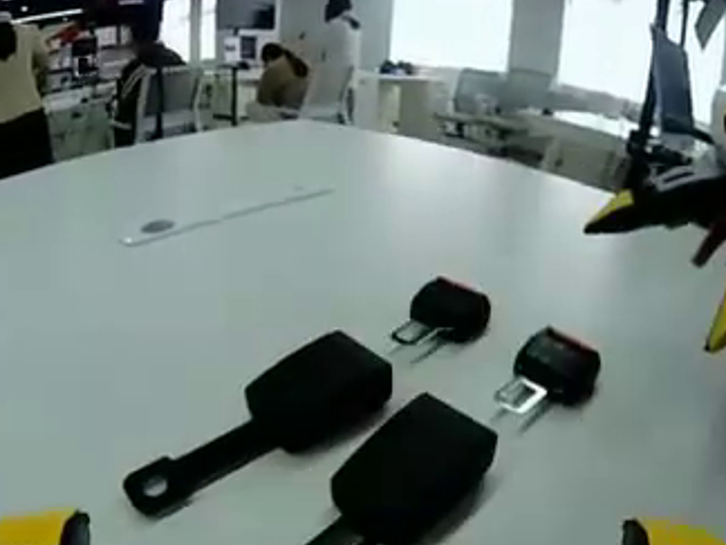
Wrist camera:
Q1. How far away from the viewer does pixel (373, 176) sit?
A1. 28.9 inches

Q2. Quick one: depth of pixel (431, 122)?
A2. 176.5 inches

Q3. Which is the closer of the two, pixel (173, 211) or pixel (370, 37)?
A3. pixel (173, 211)

